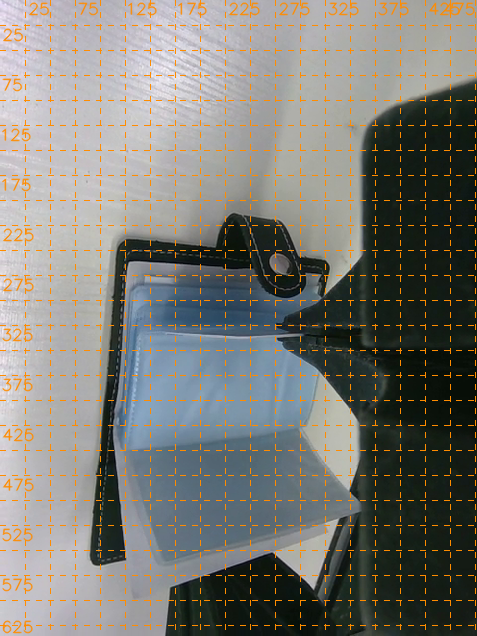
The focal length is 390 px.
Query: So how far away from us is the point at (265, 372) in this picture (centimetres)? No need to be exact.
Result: Roughly 18 cm from the viewpoint.
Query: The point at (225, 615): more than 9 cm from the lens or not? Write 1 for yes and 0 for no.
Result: 1
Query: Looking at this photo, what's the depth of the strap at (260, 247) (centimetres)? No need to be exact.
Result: 14 cm or so.
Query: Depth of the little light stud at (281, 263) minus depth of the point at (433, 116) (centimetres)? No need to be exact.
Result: The gap is 11 cm.
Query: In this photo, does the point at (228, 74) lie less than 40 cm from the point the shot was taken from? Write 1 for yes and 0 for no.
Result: 1
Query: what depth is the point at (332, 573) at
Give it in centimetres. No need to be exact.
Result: I'd estimate 30 cm.
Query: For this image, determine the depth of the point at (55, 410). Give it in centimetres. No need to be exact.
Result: 16 cm, roughly.
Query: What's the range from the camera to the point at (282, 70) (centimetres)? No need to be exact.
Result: Maybe 16 cm.
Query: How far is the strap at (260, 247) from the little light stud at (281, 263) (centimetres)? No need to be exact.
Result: Somewhere around 1 cm.
